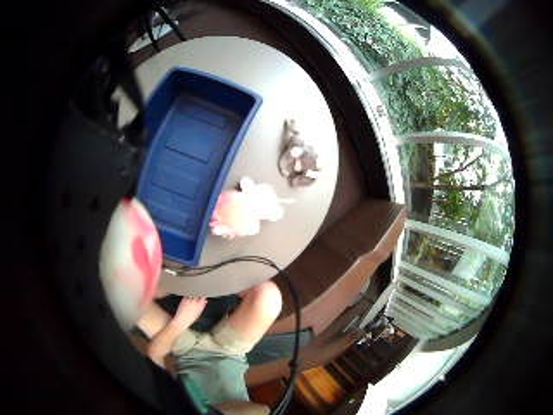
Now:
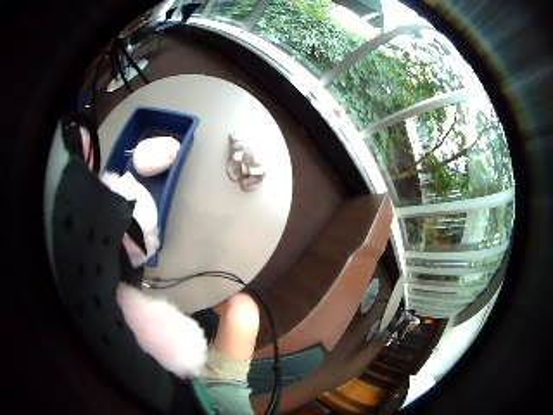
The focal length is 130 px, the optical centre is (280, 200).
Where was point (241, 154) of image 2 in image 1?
[300, 151]
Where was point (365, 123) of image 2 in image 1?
[401, 130]
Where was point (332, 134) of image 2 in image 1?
[370, 130]
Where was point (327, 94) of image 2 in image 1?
[372, 88]
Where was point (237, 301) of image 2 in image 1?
[264, 289]
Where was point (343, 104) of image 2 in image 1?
[385, 103]
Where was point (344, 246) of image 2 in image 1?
[355, 246]
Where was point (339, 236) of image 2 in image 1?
[352, 234]
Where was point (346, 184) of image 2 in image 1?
[368, 183]
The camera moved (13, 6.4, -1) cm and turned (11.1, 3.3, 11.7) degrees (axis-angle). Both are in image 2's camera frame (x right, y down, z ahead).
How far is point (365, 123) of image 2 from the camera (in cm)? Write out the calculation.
In image 1: (401, 130)
Lens distortion: too large to triangulate
Estimated depth ≈ 110.4 cm
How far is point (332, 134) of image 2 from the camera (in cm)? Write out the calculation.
In image 1: (370, 130)
Lens distortion: too large to triangulate
Estimated depth ≈ 102.6 cm
